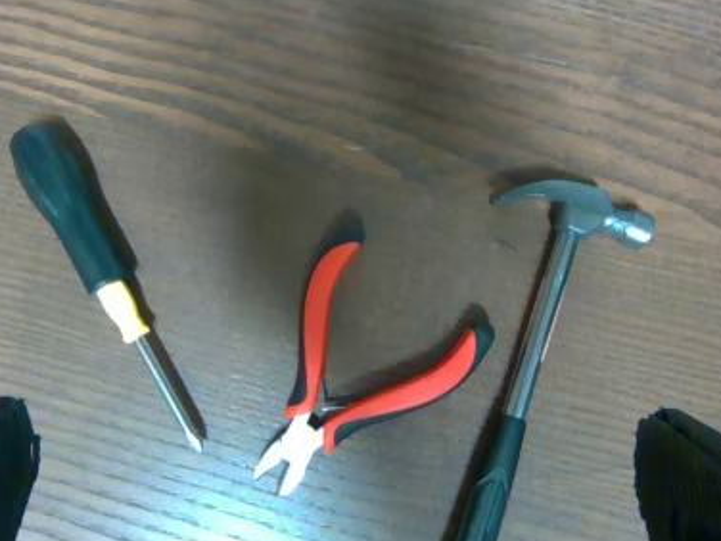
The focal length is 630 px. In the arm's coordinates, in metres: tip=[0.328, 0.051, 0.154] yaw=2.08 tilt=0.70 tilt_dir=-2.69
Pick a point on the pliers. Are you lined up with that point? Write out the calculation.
Pliers: pixel (321, 428)
Where the gripper would land if it went straight down: (315, 396)
Offset right in the image ≈ 0.003 m
Offset up in the image ≈ -0.012 m
Image right, in the arm's axes = (cos(yaw), sin(yaw)) = (cos(2.08), sin(2.08)) = (-0.487, 0.873)
Image up, in the arm's axes = (-sin(yaw), cos(yaw)) = (-0.873, -0.487)
Move = offset right * image right + offset up * image up = 0.003 * (-0.487, 0.873) + (-0.012) * (-0.873, -0.487) = (0.009, 0.008) m
Goal = tip + move = (0.328, 0.051) + (0.009, 0.008) = (0.337, 0.059) m
Distance to move = sqrt(0.009^2 + 0.008^2) = 0.012 m
Lined up (within 0.02 m)? 0.012 < 0.02, so yes
